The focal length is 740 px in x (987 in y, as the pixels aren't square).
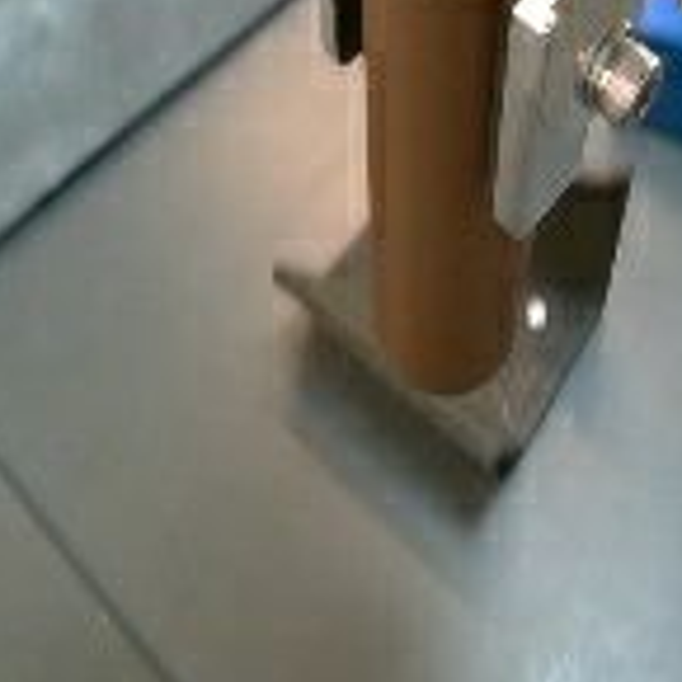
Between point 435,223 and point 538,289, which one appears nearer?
point 435,223

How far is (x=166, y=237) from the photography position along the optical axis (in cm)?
40.3

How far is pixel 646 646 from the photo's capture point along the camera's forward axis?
0.28m

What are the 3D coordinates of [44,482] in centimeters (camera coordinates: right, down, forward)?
(-13.0, 4.6, 34.4)

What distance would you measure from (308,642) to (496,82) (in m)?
0.22

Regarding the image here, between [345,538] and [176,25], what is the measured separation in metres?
0.27

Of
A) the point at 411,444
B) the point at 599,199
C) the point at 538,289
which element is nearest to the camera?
the point at 599,199

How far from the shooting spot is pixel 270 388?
1.161 feet

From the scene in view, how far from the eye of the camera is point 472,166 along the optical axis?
0.14 m

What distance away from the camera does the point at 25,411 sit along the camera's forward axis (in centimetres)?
36.2

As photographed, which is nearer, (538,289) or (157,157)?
(538,289)

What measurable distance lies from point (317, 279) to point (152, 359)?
88mm

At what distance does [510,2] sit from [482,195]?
0.124ft

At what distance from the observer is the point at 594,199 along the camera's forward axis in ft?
1.02

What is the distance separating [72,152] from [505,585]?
296 millimetres

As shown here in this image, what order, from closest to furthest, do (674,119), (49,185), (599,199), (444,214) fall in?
(444,214) < (599,199) < (674,119) < (49,185)

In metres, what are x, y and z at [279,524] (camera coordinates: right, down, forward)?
(-0.025, 0.058, 0.323)

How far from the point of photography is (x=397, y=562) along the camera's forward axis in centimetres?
31.0

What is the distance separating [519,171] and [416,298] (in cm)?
5.0

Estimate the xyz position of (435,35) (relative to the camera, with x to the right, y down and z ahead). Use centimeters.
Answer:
(1.5, -3.7, 11.3)

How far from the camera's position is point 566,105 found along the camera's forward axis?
112 millimetres

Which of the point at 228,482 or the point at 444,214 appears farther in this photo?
the point at 228,482

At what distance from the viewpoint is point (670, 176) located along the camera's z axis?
1.280ft
